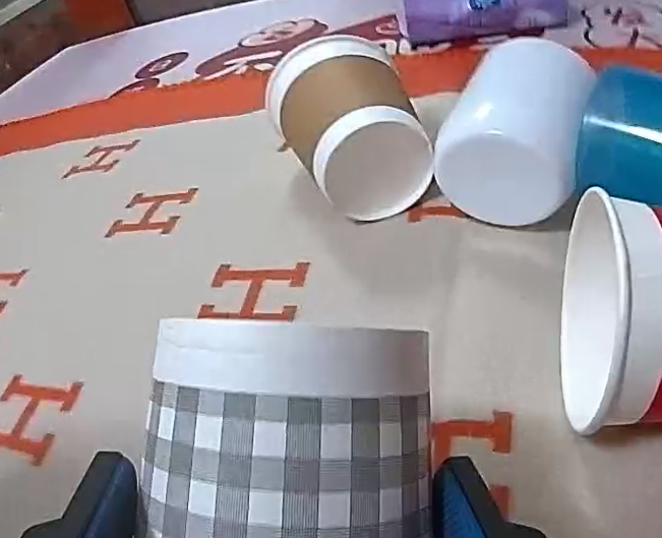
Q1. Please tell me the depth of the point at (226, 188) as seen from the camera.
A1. 36.5 centimeters.

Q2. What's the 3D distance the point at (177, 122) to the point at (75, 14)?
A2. 53.1 centimeters.

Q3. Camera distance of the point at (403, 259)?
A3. 27.8 centimeters.

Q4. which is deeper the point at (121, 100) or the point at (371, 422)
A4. The point at (121, 100).

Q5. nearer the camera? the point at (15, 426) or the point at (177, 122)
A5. The point at (15, 426).

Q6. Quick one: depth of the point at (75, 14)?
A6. 84.0 centimeters.

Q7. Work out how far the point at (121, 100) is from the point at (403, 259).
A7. 39.4 centimeters.

